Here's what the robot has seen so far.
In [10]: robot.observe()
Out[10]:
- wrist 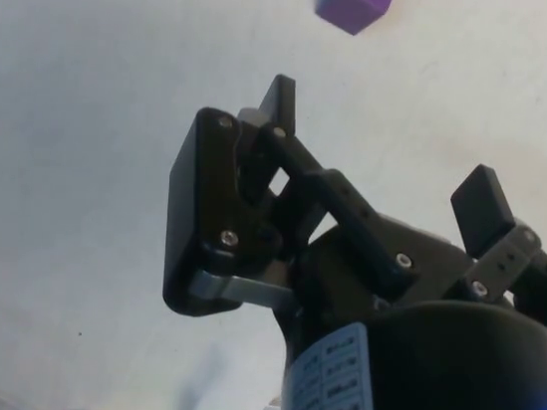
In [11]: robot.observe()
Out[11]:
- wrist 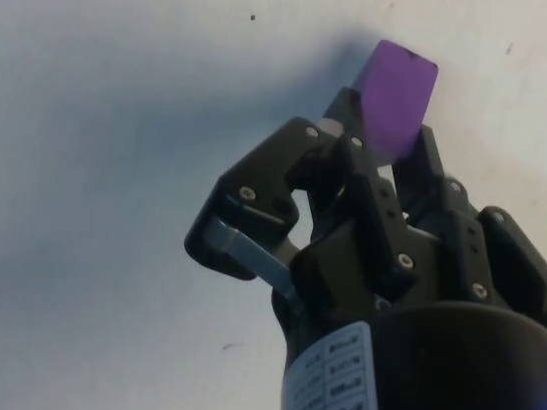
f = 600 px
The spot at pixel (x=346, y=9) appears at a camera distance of twenty-six centimetres.
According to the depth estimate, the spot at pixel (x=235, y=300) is thirty-seven centimetres from the camera.
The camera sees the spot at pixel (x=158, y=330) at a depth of thirty-nine centimetres.
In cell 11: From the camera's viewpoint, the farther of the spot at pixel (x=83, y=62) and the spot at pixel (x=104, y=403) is the spot at pixel (x=104, y=403).
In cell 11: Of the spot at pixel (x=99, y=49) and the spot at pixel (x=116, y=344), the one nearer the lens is the spot at pixel (x=99, y=49).
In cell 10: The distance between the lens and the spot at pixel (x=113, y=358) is fifty-eight centimetres.
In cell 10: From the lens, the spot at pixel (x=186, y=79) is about forty centimetres away.
